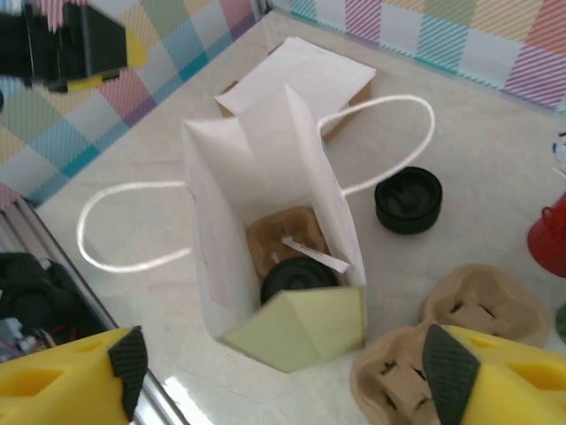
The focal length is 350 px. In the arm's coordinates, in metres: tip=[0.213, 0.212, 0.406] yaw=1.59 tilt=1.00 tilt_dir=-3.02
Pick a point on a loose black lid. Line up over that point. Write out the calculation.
Loose black lid: at (408, 199)
Where the gripper would land: (335, 400)
Error right in the image: about 0.127 m
Error up in the image: about 0.249 m
Image right, in the arm's axes = (cos(yaw), sin(yaw)) = (cos(1.59), sin(1.59)) = (-0.019, 1.000)
Image up, in the arm's axes = (-sin(yaw), cos(yaw)) = (-1.000, -0.019)
Move = error right * image right + error up * image up = 0.127 * (-0.019, 1.000) + 0.249 * (-1.000, -0.019) = (-0.251, 0.122) m
Target = tip + move = (0.213, 0.212) + (-0.251, 0.122) = (-0.038, 0.334) m
Length of the move = sqrt((-0.251)^2 + 0.122^2) = 0.279 m
Lined up already (within 0.02 m)? 0.279 >= 0.02, so no
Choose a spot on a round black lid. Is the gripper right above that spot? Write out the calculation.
Round black lid: at (299, 277)
Where the gripper would land: (335, 400)
Error right in the image: about -0.025 m
Error up in the image: about 0.115 m
Image right, in the arm's axes = (cos(yaw), sin(yaw)) = (cos(1.59), sin(1.59)) = (-0.019, 1.000)
Image up, in the arm's axes = (-sin(yaw), cos(yaw)) = (-1.000, -0.019)
Move = error right * image right + error up * image up = -0.025 * (-0.019, 1.000) + 0.115 * (-1.000, -0.019) = (-0.115, -0.027) m
Target = tip + move = (0.213, 0.212) + (-0.115, -0.027) = (0.098, 0.185) m
Length of the move = sqrt((-0.115)^2 + (-0.027)^2) = 0.118 m
Lined up (within 0.02 m)? 0.118 >= 0.02, so no
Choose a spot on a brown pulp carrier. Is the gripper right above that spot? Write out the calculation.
Brown pulp carrier: at (287, 237)
Where the gripper would land: (335, 400)
Error right in the image: about -0.053 m
Error up in the image: about 0.225 m
Image right, in the arm's axes = (cos(yaw), sin(yaw)) = (cos(1.59), sin(1.59)) = (-0.019, 1.000)
Image up, in the arm's axes = (-sin(yaw), cos(yaw)) = (-1.000, -0.019)
Move = error right * image right + error up * image up = -0.053 * (-0.019, 1.000) + 0.225 * (-1.000, -0.019) = (-0.224, -0.057) m
Target = tip + move = (0.213, 0.212) + (-0.224, -0.057) = (-0.011, 0.155) m
Length of the move = sqrt((-0.224)^2 + (-0.057)^2) = 0.231 m
Lined up (within 0.02 m)? 0.231 >= 0.02, so no
